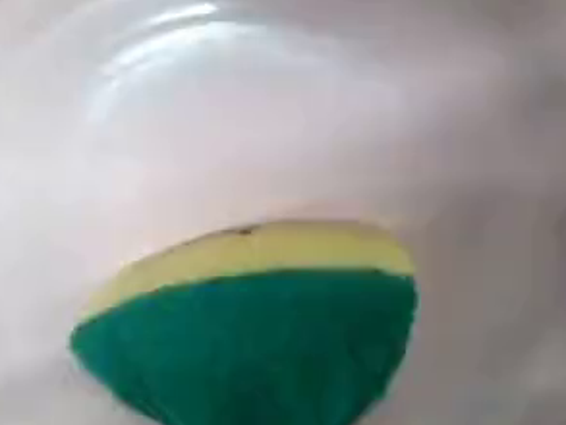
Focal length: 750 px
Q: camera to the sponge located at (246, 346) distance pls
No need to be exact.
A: 5 inches
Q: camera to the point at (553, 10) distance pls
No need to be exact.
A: 5 inches
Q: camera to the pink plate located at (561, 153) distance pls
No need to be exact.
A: 6 inches
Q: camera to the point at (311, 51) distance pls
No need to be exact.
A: 6 inches
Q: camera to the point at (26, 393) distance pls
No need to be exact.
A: 7 inches
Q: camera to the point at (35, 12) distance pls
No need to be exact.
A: 6 inches
